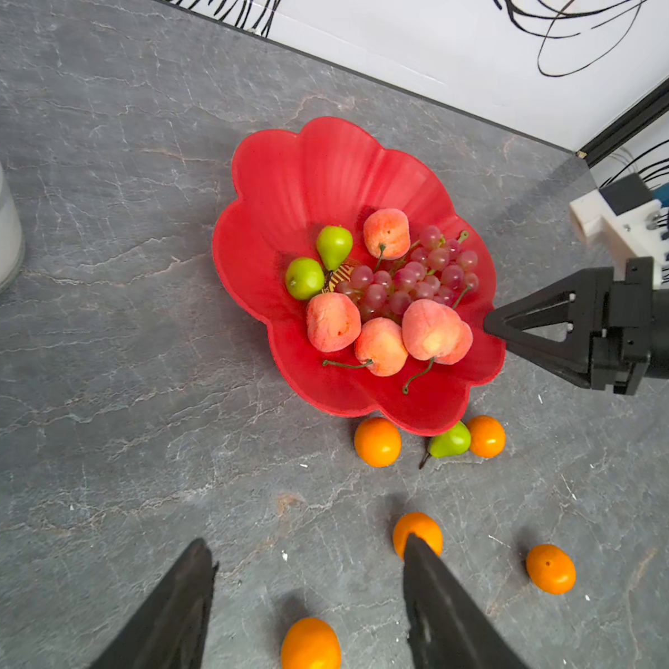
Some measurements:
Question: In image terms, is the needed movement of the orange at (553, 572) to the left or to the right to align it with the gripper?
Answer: left

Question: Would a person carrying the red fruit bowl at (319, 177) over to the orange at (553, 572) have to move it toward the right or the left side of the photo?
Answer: right

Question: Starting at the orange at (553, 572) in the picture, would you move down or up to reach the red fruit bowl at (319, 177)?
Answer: up

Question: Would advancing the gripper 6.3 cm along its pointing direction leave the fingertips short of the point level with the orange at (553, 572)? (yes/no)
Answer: yes

